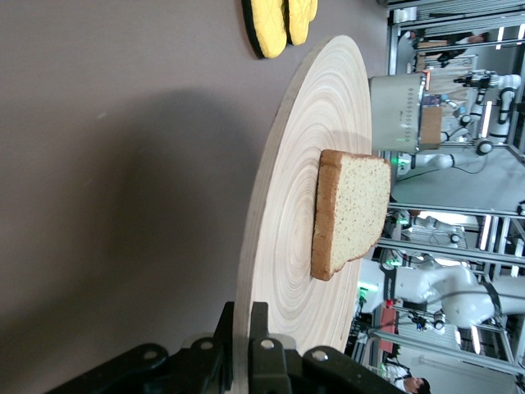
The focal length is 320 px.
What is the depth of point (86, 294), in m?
0.207
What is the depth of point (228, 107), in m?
0.341
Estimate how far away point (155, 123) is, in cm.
25.0
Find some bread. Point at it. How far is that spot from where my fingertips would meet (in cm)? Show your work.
Where the fingertips would meet: at (245, 320), depth ≈ 16.4 cm
Bread: at (354, 180), depth ≈ 28.9 cm
Ahead = object depth - fingertip depth = 28.9 - 16.4 = 12.5 cm
Right of the fingertips ≈ 9.2 cm
Down from the fingertips ≈ -8.0 cm
Straight-line distance = √(ahead² + right² + down²) = √(12.5² + 9.2² + (-8.0)²) = 17.5 cm
